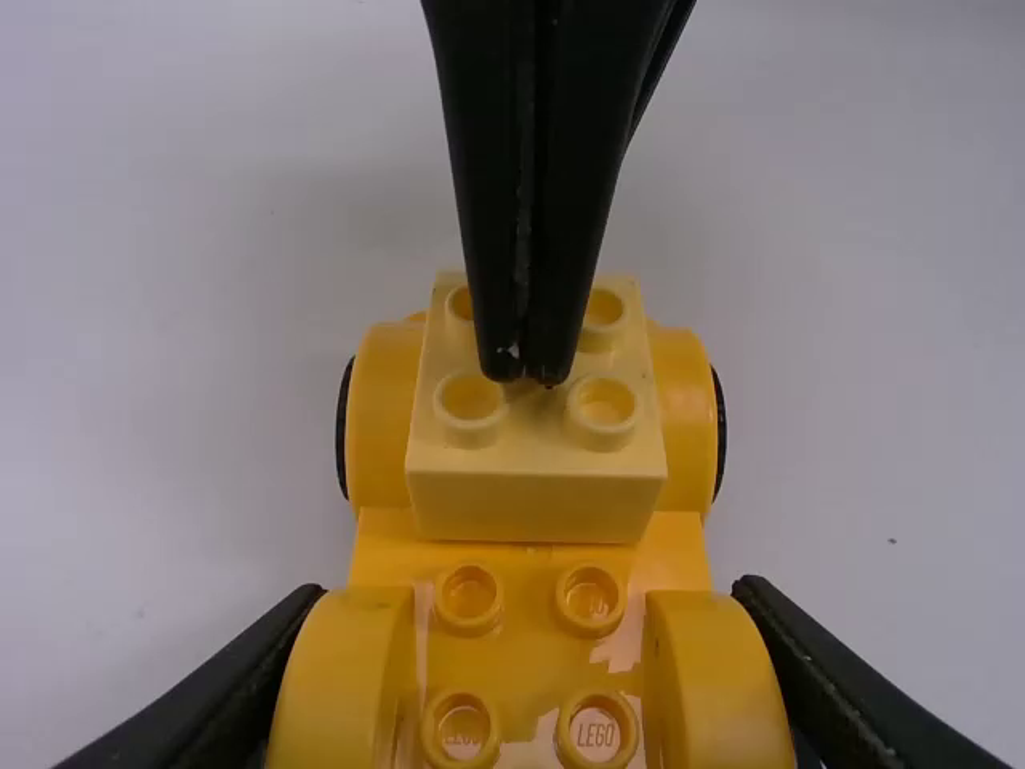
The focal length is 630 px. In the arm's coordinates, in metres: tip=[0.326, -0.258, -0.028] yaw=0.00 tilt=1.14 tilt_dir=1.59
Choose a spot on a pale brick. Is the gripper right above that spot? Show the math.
Pale brick: pixel (537, 497)
Going straight down, the gripper lands at: (529, 617)
Offset right in the picture ≈ 0.002 m
Offset up in the picture ≈ 0.007 m
Picture right, in the arm's axes = (cos(yaw), sin(yaw)) = (cos(0.00), sin(0.00)) = (1.000, 0.000)
Picture up, in the arm's axes = (-sin(yaw), cos(yaw)) = (0.000, 1.000)
Move = offset right * picture right + offset up * picture up = 0.002 * (1.000, 0.000) + 0.007 * (0.000, 1.000) = (0.002, 0.007) m
New position = tip + move = (0.326, -0.258) + (0.002, 0.007) = (0.328, -0.251) m
Distance to move = sqrt(0.002^2 + 0.007^2) = 0.007 m
Lined up (within 0.02 m)? 0.007 < 0.02, so yes
